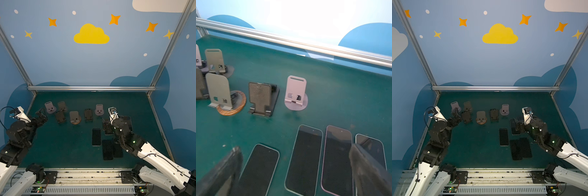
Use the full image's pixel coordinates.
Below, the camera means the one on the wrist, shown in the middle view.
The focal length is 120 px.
**Question:** At what distance from the camera does the flat phone located at column 304, row 158 appear?
(A) 30.6 centimetres
(B) 54.3 centimetres
**Answer:** A

**Question:** Along the approach axis only, how far from the fingertips to the pink stand located at column 295, row 93?
(A) 50.3 centimetres
(B) 35.8 centimetres
(C) 25.4 centimetres
**Answer:** C

**Question:** How far does the dark stand located at column 260, row 98 sit to either side of the jaws?
(A) 9.5 centimetres to the left
(B) 9.5 centimetres to the right
**Answer:** A

**Question:** With 10 centimetres more along my pointing direction, would I still be short of the dark stand located at column 260, row 98?
(A) No
(B) Yes
**Answer:** B

**Question:** Which way must you shift to be aligned with the flat phone located at column 304, row 158: left or right?
(A) left
(B) right
**Answer:** B

